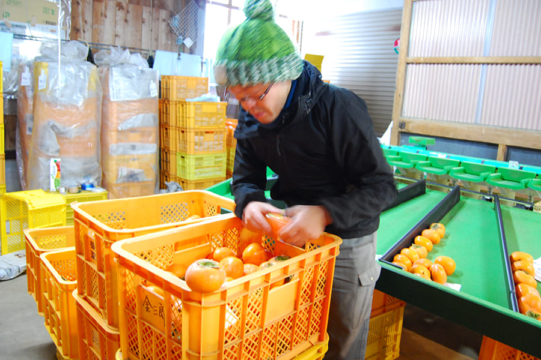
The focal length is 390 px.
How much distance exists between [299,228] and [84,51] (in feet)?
15.4

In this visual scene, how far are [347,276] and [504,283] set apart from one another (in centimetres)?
95

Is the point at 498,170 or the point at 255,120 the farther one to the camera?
the point at 498,170

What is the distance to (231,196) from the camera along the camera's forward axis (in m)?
3.04

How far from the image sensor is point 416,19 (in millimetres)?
6082

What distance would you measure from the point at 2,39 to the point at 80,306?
199 inches

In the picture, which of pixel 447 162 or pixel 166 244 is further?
pixel 447 162

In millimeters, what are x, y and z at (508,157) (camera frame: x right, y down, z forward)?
(3284, -311, 5367)

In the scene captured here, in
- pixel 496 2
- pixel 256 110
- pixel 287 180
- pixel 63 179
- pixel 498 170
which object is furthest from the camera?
pixel 496 2

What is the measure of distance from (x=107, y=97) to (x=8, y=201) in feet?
5.58

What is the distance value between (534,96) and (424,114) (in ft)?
4.79

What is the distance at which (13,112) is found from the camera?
530 centimetres

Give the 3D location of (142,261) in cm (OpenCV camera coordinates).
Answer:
(-33, 21, 101)

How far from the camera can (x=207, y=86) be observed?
19.1 feet

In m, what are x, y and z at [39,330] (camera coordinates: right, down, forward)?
(-1.58, 1.03, 2.67)

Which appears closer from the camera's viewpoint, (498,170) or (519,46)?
(498,170)

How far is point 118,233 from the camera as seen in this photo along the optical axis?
125cm

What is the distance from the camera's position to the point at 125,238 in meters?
1.28

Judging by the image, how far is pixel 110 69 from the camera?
184 inches

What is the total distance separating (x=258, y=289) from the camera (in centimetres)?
101

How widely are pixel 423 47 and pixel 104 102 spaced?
472 centimetres

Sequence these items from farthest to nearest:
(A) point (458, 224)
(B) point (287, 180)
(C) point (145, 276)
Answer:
1. (A) point (458, 224)
2. (B) point (287, 180)
3. (C) point (145, 276)

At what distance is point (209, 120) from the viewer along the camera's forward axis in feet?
18.1
